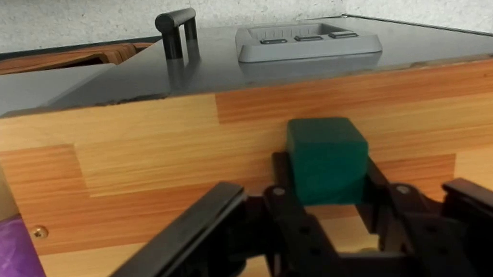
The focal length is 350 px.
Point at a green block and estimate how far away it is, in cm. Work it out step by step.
Position in the image: (330, 169)
Endpoints: (290, 163), (369, 160)
Span in the image = √((369 - 290)² + (163 - 160)²) = 79 px
True span ≈ 3.2 cm
Distance from the camera = focal length × true span / span in the image = 350 × 3.2 / 79 = 14.2 cm
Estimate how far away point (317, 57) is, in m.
0.267
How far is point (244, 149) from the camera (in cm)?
17.4
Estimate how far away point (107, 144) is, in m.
0.169
